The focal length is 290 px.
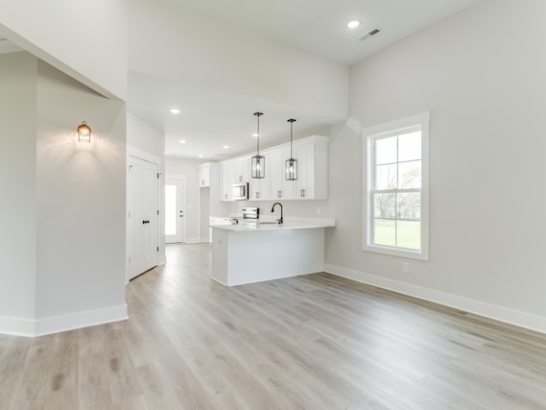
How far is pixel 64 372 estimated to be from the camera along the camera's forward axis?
6.84 feet

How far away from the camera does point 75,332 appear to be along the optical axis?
2735mm

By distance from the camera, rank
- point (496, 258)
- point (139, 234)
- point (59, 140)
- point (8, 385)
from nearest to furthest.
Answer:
point (8, 385) < point (59, 140) < point (496, 258) < point (139, 234)

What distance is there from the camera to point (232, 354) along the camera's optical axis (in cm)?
240

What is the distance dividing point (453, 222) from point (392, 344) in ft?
6.17

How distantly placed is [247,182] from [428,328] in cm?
539

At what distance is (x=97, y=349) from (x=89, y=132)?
81.3 inches

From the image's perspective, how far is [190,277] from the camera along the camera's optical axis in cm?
486

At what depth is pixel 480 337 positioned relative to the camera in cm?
284

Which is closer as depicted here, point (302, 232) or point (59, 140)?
point (59, 140)

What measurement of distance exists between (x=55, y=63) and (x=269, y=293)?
11.3 ft

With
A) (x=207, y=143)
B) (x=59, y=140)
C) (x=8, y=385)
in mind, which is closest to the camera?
(x=8, y=385)

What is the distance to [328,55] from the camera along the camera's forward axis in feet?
15.3

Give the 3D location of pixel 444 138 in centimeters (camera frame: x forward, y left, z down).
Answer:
(378, -216, -84)

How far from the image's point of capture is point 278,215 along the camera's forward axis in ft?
23.1

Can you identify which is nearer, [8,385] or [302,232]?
[8,385]

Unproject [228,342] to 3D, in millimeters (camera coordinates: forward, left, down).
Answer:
(2622, 403, 1242)

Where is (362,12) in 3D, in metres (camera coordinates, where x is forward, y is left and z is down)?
(3.64, -1.09, -2.36)

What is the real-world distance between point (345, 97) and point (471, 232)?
286 cm

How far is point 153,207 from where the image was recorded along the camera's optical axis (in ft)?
18.1

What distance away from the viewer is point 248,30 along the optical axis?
3.96 metres

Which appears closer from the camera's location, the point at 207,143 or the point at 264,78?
the point at 264,78

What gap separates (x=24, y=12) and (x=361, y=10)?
3.39 m
